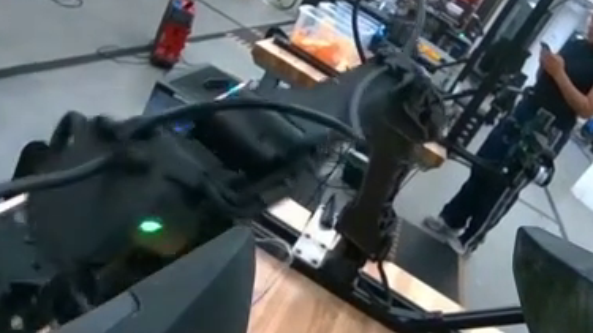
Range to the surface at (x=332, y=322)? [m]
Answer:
0.740 m
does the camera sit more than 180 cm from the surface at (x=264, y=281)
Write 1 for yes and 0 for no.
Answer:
0
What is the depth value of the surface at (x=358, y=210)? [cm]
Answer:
71.1 cm
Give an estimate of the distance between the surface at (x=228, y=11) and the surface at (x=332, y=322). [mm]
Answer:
4596 mm
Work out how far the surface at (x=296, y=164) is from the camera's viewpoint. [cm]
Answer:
32.5 cm
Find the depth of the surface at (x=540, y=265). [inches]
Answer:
3.6 in
